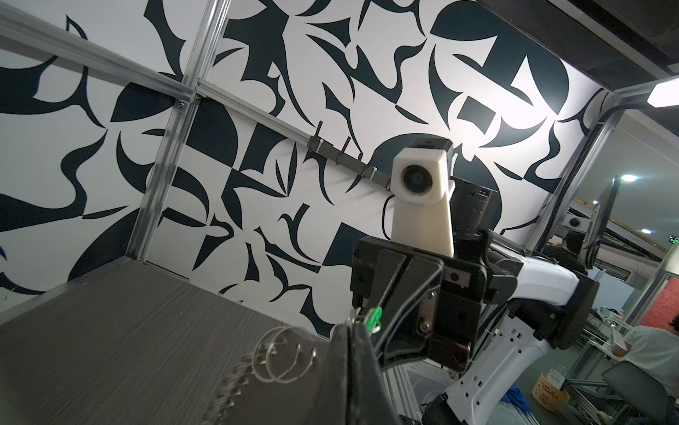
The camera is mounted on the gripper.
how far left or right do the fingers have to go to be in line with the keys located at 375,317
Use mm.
Best guess: 16 millimeters to the right.

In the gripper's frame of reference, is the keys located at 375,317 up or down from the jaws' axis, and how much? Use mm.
It's 20 millimeters down in the gripper's frame.

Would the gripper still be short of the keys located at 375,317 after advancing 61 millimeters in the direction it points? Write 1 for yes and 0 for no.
0

